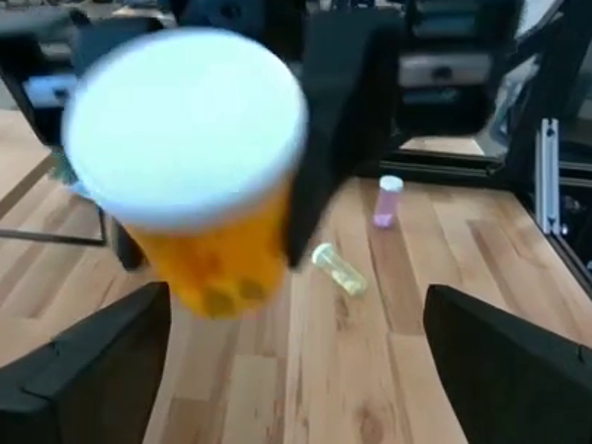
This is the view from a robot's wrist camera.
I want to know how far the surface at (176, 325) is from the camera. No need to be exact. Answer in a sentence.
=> That's 42 centimeters.
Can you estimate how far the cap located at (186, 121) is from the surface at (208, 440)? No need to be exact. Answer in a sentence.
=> I'd say 30 centimeters.
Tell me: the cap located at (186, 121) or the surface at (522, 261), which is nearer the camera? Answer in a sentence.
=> The cap located at (186, 121) is in front.
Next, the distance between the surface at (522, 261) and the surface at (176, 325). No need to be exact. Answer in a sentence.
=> It comes to 40 centimeters.
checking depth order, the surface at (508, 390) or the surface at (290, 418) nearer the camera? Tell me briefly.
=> Should be the surface at (508, 390).
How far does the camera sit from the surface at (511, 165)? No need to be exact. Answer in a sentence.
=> It's about 68 centimeters away.
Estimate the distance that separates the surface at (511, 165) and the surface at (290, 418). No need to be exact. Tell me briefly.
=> ~50 centimeters
